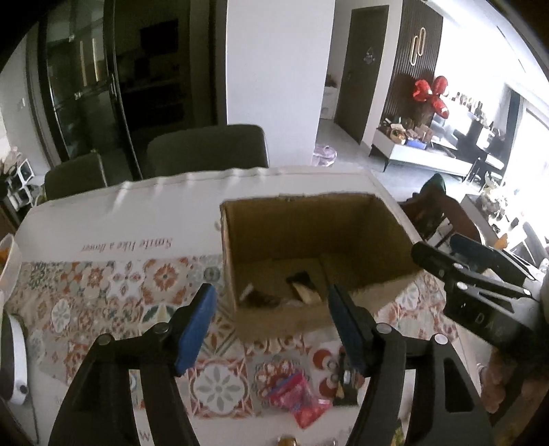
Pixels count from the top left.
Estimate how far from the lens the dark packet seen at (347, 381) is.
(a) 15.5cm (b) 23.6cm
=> b
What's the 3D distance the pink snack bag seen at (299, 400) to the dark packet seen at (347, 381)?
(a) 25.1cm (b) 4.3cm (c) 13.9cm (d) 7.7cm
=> d
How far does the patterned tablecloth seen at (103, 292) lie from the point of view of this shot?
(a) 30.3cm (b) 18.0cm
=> a
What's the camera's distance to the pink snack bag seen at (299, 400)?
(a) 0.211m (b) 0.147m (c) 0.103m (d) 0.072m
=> a
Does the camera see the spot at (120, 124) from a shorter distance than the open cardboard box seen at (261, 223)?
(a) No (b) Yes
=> a
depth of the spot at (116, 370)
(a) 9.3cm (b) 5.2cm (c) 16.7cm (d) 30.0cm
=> b
